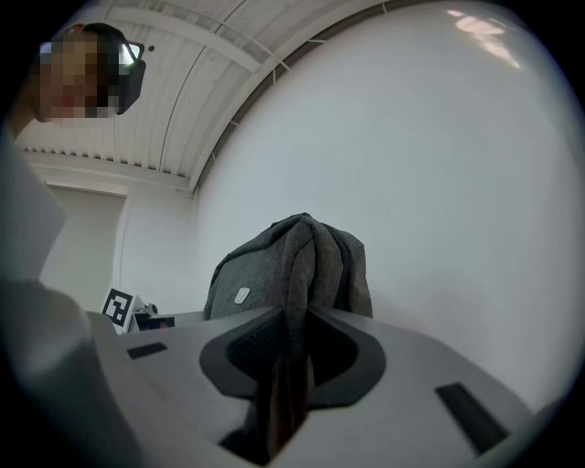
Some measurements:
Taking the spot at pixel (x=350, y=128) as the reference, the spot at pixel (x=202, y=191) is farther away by 1.203 m.
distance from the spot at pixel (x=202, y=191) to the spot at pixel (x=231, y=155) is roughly 0.871 m
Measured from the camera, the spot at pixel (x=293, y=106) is 0.569 m away.
